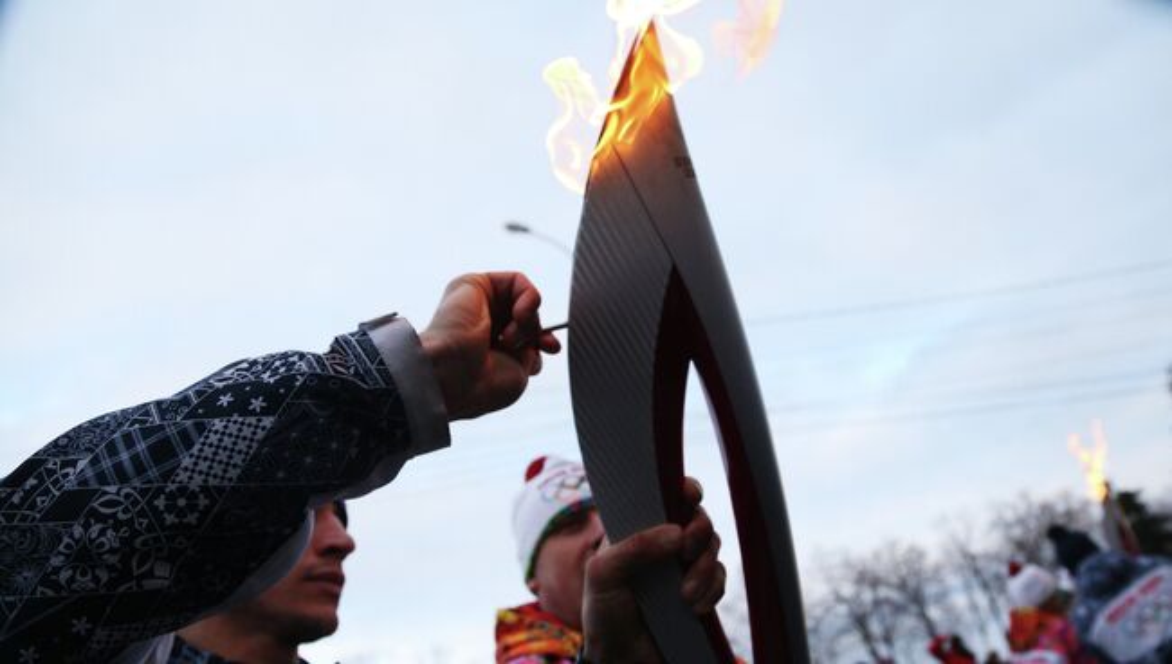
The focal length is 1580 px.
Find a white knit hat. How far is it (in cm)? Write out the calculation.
Position in the image: (547, 504)
Edges: (518, 562), (568, 461)
Span in the image = sqrt((568 - 518)**2 + (562 - 461)**2) = 113 px
True span ~ 18.0 cm
Distance from the camera = focal length * true span / span in the image = 1580 * 18.0 / 113 = 251.7 cm
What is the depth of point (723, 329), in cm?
139.5
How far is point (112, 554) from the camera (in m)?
1.185
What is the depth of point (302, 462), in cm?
125.5
